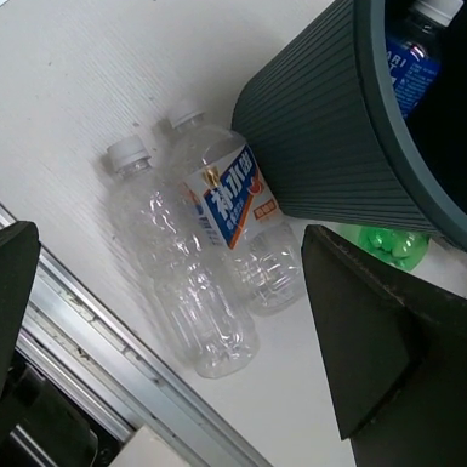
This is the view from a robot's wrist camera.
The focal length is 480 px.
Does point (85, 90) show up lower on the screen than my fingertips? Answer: no
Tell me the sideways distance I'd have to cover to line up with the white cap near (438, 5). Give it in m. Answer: 0.189 metres right
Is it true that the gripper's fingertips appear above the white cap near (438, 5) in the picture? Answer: no
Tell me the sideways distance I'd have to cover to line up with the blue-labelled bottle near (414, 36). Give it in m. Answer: 0.177 metres right
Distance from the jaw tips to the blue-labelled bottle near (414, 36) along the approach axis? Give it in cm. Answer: about 23.0 centimetres
